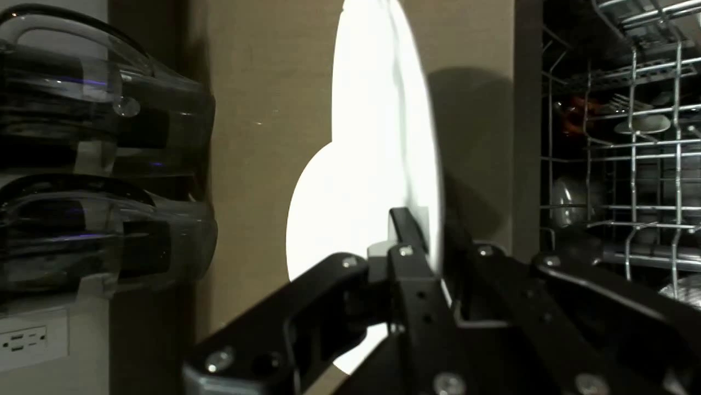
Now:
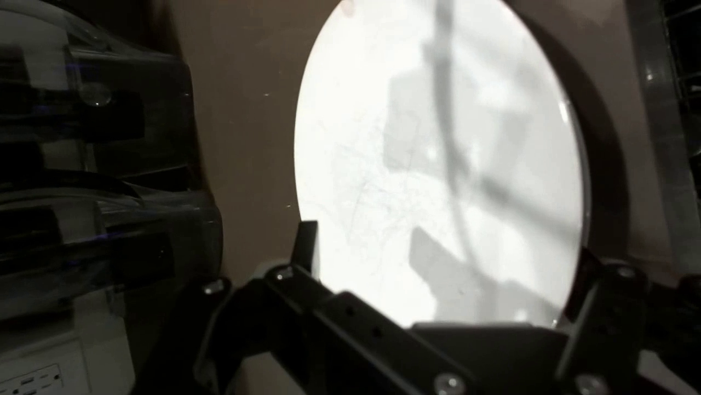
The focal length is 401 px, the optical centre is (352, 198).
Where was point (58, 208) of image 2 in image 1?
[87, 205]
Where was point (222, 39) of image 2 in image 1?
[252, 94]
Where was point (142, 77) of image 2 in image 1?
[172, 100]
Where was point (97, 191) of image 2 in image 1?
[122, 196]
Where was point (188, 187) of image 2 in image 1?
[192, 196]
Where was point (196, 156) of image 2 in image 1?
[204, 171]
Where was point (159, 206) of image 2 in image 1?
[167, 213]
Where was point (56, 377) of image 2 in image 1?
[42, 338]
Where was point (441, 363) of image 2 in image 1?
on the gripper
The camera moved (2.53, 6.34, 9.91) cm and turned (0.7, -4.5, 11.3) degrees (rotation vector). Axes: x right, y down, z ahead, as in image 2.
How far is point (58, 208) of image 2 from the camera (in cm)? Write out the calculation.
In image 1: (87, 205)
Lens distortion: small
Without the rotation = (87, 205) rotated by (-0.7, 4.5, -11.3) degrees = (136, 256)
Parallax in x = 136 - 58 = 78 px
Pixels from centre = 136 - 352 = -216 px
Depth = (focal length × move right - pixels from centre × move ahead) / parallax = (401 × 2.53 - (-216) × 9.91) / 78 = (1014.53 - (-2140.56)) / 78 = 3155.09 / 78 = 40.4 cm
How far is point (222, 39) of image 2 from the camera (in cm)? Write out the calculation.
In image 1: (252, 94)
Lens distortion: small
Without the rotation = (252, 94) rotated by (-0.7, 4.5, -11.3) degrees = (267, 119)
Parallax in y = 119 - 39 = 80 px
Pixels from centre = 119 - 198 = -79 px
Depth = (focal length × move down - pixels from centre × move ahead) / parallax = (401 × 6.34 - (-79) × 9.91) / 80 = (2542.34 - (-782.89)) / 80 = 3325.23 / 80 = 41.6 cm
